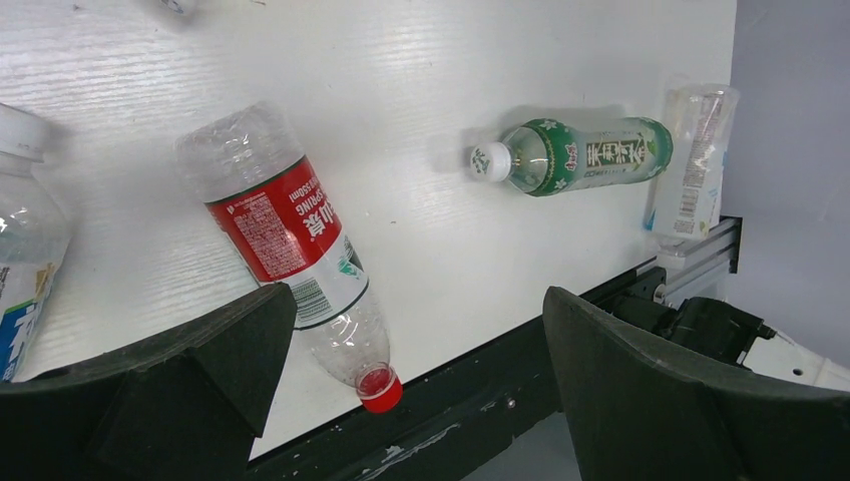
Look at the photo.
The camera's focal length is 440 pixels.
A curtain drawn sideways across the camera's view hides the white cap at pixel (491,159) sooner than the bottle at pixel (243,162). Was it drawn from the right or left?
Right.

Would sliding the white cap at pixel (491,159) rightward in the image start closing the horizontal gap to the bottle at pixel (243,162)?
No.

